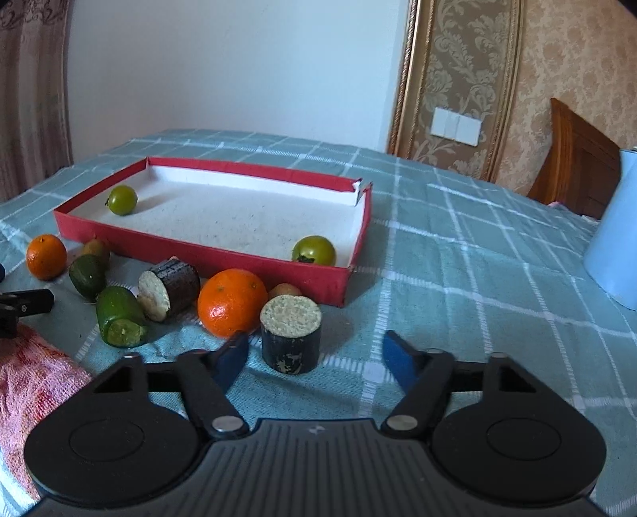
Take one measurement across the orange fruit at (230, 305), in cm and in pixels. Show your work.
Physical size ≈ 4.3 cm
Edge pixels: (219, 337), (243, 270)
Size in pixels = √((243 − 219)² + (337 − 270)²) = 71 px
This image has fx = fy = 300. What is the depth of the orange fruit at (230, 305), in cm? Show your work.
Distance = focal length × physical size / size in pixels = 300 × 4.3 / 71 = 18.2 cm
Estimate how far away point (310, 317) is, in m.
0.161
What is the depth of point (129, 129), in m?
0.840
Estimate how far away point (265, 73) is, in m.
0.781
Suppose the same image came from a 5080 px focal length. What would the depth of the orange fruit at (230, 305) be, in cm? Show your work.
Distance = focal length × physical size / size in pixels = 5080 × 4.3 / 71 = 307.7 cm
